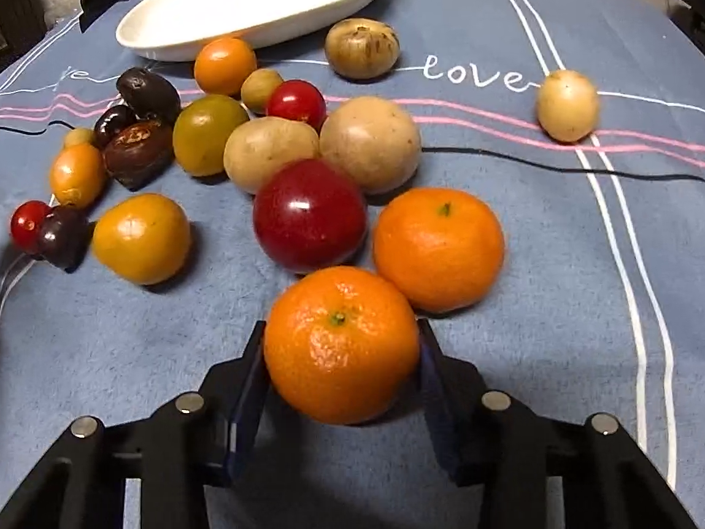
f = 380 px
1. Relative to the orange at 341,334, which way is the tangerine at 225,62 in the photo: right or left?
Left
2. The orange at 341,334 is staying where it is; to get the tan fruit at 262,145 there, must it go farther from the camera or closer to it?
Closer
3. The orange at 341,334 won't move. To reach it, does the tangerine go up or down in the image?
Down
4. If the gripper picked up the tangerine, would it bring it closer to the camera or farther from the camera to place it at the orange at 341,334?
Closer
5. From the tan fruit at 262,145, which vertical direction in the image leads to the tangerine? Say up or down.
Up
